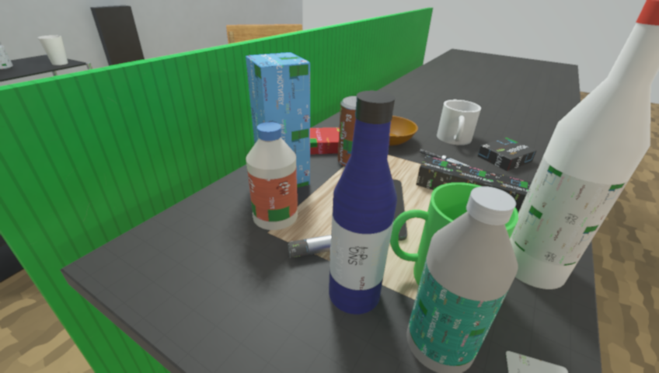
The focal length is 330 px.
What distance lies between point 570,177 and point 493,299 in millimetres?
168

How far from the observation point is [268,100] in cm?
46.1

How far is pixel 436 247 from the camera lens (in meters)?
0.265

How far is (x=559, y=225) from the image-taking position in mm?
351

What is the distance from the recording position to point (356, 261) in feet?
1.035

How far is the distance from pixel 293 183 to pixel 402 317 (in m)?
0.215

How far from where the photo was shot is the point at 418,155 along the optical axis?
68.2 cm

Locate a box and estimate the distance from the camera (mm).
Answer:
[283, 102], 474 mm

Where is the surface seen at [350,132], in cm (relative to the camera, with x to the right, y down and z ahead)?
(3.6, -9.5, 58.1)

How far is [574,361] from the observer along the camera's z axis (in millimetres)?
322

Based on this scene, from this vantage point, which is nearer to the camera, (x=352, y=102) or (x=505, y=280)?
(x=505, y=280)

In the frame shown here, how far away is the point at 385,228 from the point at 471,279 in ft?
0.278

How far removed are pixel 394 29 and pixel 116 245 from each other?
1.288m

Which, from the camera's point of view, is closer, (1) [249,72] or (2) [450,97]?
(1) [249,72]

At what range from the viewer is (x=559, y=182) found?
0.337 metres

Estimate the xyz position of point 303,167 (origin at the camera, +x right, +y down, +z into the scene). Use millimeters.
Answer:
(-43, -32, 548)

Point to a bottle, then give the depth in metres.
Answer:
[272, 179], 0.425 metres

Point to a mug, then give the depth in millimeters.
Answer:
(458, 122), 703 millimeters

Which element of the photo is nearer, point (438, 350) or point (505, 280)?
point (505, 280)

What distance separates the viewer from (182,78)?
1.998 ft
